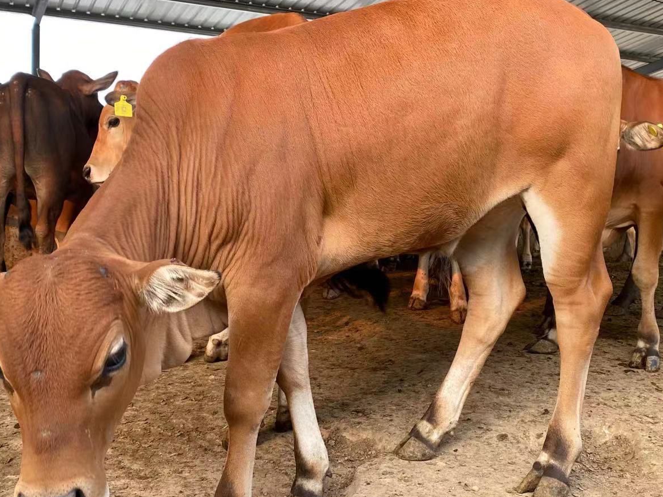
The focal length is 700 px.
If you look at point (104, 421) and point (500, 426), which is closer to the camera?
point (104, 421)

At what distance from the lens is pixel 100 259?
7.67 feet

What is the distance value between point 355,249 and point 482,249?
106 centimetres

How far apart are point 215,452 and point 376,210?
5.12 feet

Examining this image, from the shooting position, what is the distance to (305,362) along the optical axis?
3.30 metres

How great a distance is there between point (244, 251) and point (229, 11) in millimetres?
8820

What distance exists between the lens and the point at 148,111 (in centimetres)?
296

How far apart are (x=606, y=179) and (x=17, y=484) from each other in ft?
8.94

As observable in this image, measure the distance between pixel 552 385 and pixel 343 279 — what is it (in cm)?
147

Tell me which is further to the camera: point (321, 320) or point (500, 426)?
point (321, 320)

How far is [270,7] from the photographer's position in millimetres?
10710

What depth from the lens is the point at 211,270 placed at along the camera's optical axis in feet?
7.62

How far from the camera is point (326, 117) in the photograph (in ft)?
9.88

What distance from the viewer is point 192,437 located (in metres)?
3.82

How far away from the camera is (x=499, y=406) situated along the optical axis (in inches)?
162

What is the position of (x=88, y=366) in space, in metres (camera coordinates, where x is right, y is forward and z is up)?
(-0.75, 2.13, -0.36)

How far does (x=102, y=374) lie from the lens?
2204mm

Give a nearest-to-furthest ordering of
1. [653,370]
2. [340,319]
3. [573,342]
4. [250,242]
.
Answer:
[250,242] < [573,342] < [653,370] < [340,319]

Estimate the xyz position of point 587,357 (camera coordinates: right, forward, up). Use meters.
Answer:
(1.20, 3.37, -0.51)

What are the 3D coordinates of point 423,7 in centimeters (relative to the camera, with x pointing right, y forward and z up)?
(43, 325, 111)

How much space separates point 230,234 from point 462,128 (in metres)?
1.13

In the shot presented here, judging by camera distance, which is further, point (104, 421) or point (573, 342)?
point (573, 342)

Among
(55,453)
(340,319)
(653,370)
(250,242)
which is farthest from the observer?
(340,319)
